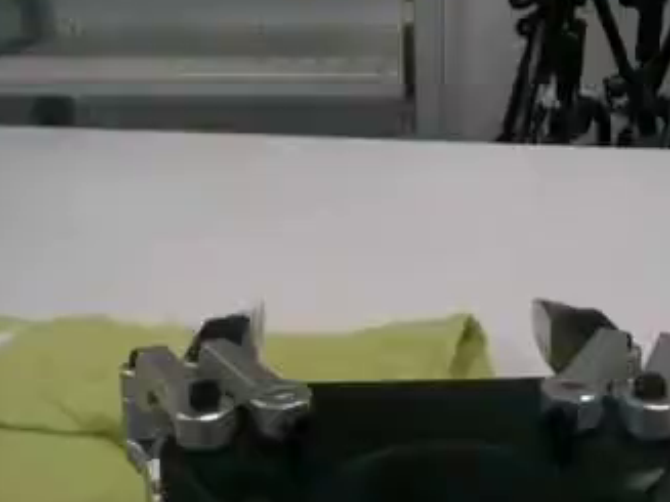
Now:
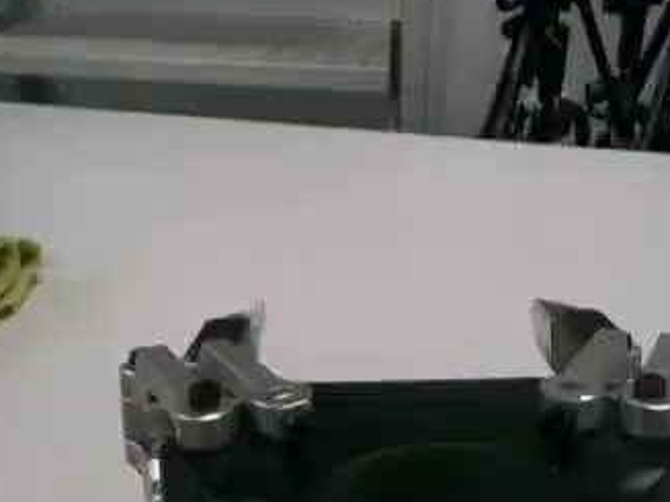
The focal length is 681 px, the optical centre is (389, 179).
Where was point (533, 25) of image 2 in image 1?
[548, 22]
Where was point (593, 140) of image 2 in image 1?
[614, 135]
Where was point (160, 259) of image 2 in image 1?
[178, 283]
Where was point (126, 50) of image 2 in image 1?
[140, 66]
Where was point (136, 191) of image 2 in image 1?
[152, 213]
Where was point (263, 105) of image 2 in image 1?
[279, 115]
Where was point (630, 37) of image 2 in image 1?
[648, 30]
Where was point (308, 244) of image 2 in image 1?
[328, 262]
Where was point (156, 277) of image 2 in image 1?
[174, 303]
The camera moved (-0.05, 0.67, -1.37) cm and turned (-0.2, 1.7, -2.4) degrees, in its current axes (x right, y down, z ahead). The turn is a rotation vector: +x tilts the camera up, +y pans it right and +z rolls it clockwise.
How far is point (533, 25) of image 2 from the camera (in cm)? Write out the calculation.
Same point in image 1: (548, 22)
Lens distortion: small
With the camera's turn undone = (548, 22) rotated by (0.2, -1.7, 2.4) degrees = (533, 27)
Parallax in y = 27 - 25 = 2 px, too small to triangulate
Depth by eye ~ 112.7 cm
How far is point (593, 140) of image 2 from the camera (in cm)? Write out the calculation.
Same point in image 1: (614, 135)
Lens distortion: small
With the camera's turn undone = (614, 135) rotated by (0.2, -1.7, 2.4) degrees = (594, 142)
Parallax in y = 142 - 140 = 2 px, too small to triangulate
Depth by eye ~ 125.5 cm
